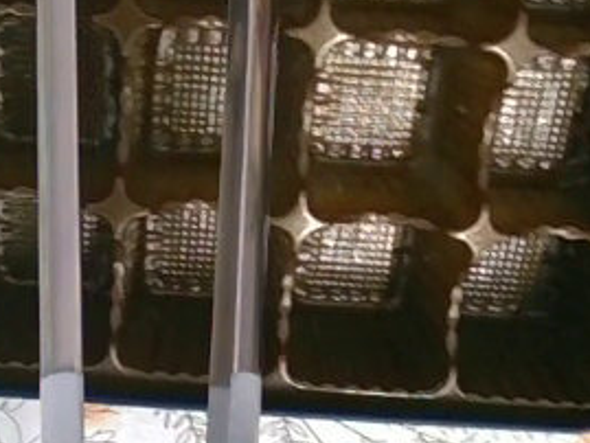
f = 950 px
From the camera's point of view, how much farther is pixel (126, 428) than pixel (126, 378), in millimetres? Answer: 67 mm
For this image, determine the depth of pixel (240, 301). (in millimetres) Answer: 122 mm
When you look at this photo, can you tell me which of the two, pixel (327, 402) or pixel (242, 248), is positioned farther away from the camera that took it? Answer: Pixel (327, 402)
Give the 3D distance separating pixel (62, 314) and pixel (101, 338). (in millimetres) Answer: 110 mm
